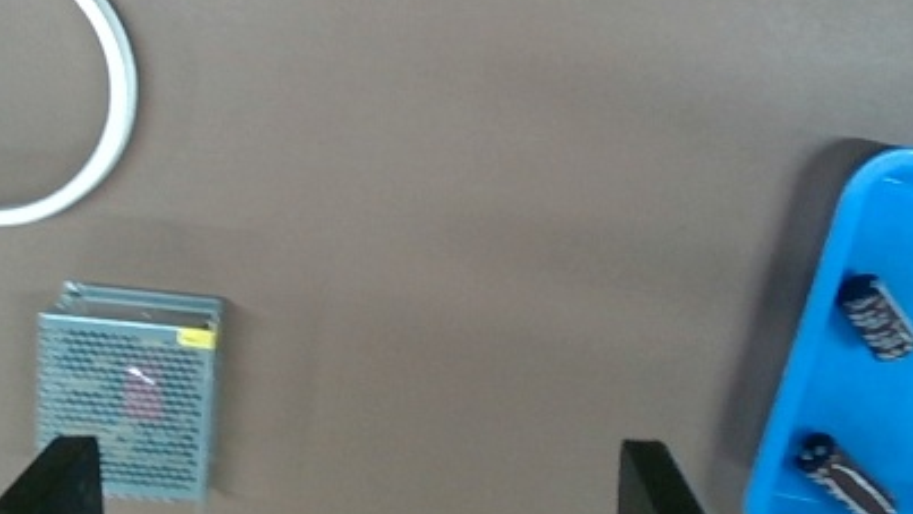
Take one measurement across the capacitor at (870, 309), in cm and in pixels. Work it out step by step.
True size ≈ 5.6 cm
Edge pixels: (846, 278), (906, 355)
Apparent size = sqrt((906 - 846)^2 + (355 - 278)^2) = 98 px
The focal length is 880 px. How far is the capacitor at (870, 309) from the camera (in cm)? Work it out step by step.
Depth = focal length * true size / apparent size = 880 * 5.6 / 98 = 50.3 cm
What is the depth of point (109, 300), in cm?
52.2
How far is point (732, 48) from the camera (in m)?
0.514
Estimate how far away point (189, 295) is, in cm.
53.4
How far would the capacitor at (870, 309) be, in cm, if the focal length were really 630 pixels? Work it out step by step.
Depth = focal length * true size / apparent size = 630 * 5.6 / 98 = 36.0 cm
